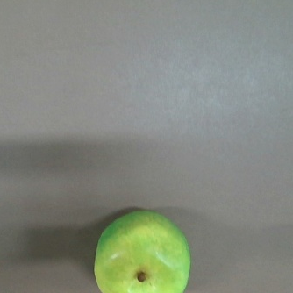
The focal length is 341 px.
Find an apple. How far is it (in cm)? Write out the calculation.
Pixel: (143, 262)
Edge pixels: (95, 262), (190, 262)
Size in pixels = 190 - 95 = 95 px
Physical size ≈ 7.4 cm
Depth = focal length * physical size / size in pixels = 341 * 7.4 / 95 = 26.6 cm
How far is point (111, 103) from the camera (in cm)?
29.4
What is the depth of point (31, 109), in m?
0.300
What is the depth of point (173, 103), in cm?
29.0
